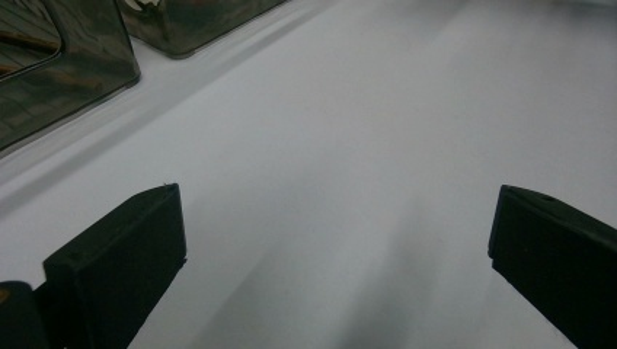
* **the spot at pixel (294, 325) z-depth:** 11.4 centimeters.
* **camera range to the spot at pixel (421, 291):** 12.6 centimeters.
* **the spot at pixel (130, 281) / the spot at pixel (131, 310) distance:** 0.6 centimeters.
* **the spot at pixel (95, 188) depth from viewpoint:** 14.1 centimeters.
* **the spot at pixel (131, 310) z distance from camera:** 6.2 centimeters.
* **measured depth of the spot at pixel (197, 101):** 18.3 centimeters.
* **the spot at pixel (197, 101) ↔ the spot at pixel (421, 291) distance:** 15.2 centimeters.
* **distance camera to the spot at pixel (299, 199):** 14.7 centimeters.
